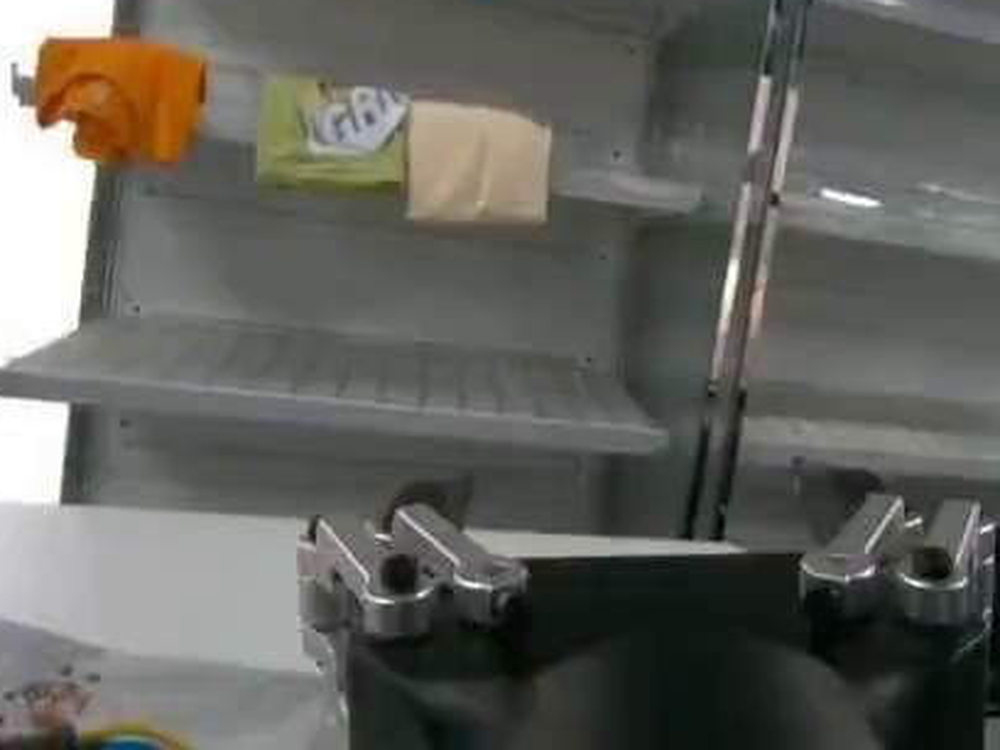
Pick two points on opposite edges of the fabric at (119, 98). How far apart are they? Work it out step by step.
Real span ≈ 14.8 cm
Edges: (117, 161), (122, 41)
Span in pixels = √((122 - 117)² + (161 - 41)²) = 120 px
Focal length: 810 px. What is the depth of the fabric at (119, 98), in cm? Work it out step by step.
Depth = focal length · real span / span in pixels = 810 · 14.8 / 120 = 99.9 cm
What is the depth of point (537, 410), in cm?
122.3
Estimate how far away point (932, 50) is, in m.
1.295
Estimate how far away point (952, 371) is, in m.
1.750
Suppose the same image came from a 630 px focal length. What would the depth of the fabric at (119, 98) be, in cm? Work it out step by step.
Depth = focal length · real span / span in pixels = 630 · 14.8 / 120 = 77.7 cm
